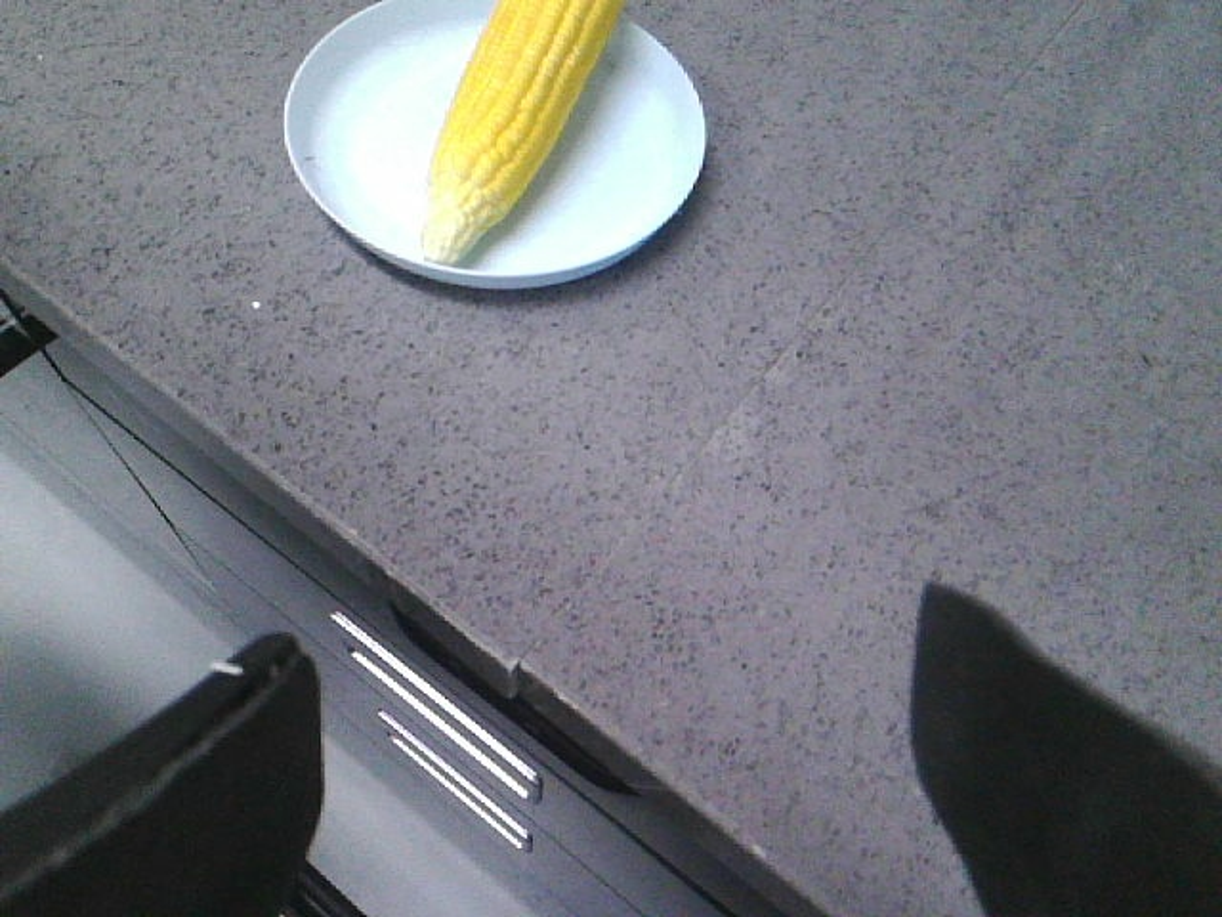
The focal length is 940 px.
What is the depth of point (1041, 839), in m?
0.089
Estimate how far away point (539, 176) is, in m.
0.421
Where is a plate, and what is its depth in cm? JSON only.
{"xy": [371, 94], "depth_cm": 43.7}
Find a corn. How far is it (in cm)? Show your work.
Pixel: (531, 62)
Edge pixels: (457, 95), (554, 144)
Span in pixels = sqrt((554 - 457)^2 + (144 - 95)^2) = 109 px
Real span: about 4.4 cm
Distance from the camera = focal length * real span / span in pixels = 940 * 4.4 / 109 = 37.9 cm
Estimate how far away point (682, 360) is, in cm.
38.5
